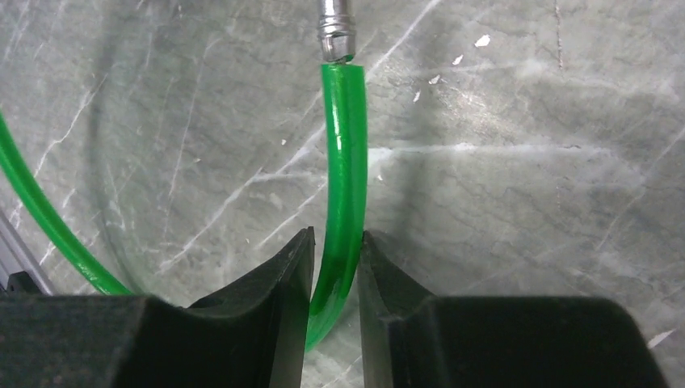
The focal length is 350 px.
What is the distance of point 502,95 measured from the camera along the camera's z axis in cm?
12.2

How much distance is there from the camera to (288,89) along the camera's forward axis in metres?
0.164

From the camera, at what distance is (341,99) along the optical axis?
0.107 m

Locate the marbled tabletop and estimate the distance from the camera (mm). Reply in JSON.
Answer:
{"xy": [525, 202], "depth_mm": 123}

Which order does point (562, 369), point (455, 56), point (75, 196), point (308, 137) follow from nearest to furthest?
1. point (562, 369)
2. point (455, 56)
3. point (308, 137)
4. point (75, 196)

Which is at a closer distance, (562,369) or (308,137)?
(562,369)

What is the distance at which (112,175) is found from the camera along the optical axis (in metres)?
0.241

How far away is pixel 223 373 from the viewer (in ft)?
0.177

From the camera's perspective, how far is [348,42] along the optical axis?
0.107 meters

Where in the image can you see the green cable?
(343, 162)

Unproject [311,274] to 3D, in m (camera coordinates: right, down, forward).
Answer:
(-0.015, 0.033, 0.140)

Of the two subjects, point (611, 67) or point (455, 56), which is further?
point (455, 56)

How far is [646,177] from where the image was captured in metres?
0.106

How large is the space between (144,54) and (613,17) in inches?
9.09

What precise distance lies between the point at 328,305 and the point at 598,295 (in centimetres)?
9.5

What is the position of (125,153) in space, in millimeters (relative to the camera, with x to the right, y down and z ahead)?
(-148, -25, 230)

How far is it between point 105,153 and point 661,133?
297 mm

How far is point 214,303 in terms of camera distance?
72 millimetres

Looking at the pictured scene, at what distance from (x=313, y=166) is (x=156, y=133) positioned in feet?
0.383
